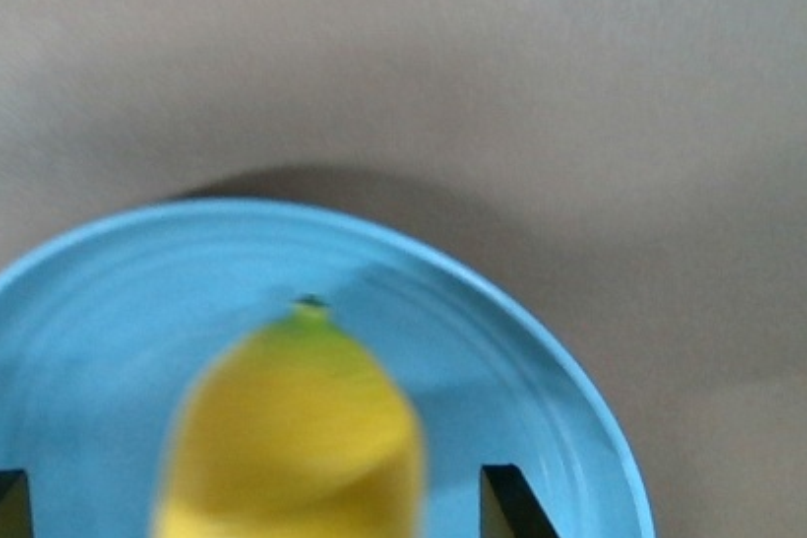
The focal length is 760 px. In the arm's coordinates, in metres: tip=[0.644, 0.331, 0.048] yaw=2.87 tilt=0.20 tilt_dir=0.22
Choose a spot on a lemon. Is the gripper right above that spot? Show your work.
Lemon: at (294, 493)
Spot straight below the gripper: (257, 477)
Error right in the image ≈ 0.009 m
Error up in the image ≈ -0.001 m
Image right, in the arm's axes = (cos(yaw), sin(yaw)) = (cos(2.87), sin(2.87)) = (-0.963, 0.268)
Image up, in the arm's axes = (-sin(yaw), cos(yaw)) = (-0.268, -0.963)
Move = error right × image right + error up × image up = 0.009 × (-0.963, 0.268) + (-0.001) × (-0.268, -0.963) = (-0.008, 0.003) m
Target = tip + move = (0.644, 0.331) + (-0.008, 0.003) = (0.636, 0.334) m
Length of the move = √((-0.008)² + 0.003²) = 0.009 m
Lined up (within 0.02 m)? 0.009 < 0.02, so yes
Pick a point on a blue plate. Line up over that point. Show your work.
Blue plate: at (67, 373)
Spot straight below the gripper: (257, 477)
Error right in the image ≈ -0.066 m
Error up in the image ≈ 0.000 m
Image right, in the arm's axes = (cos(yaw), sin(yaw)) = (cos(2.87), sin(2.87)) = (-0.963, 0.268)
Image up, in the arm's axes = (-sin(yaw), cos(yaw)) = (-0.268, -0.963)
Move = error right × image right + error up × image up = -0.066 × (-0.963, 0.268) + 0.000 × (-0.268, -0.963) = (0.064, -0.018) m
Target = tip + move = (0.644, 0.331) + (0.064, -0.018) = (0.708, 0.313) m
Length of the move = √(0.064² + (-0.018)²) = 0.066 m
Lined up already (within 0.02 m)? 0.066 ≥ 0.02, so no
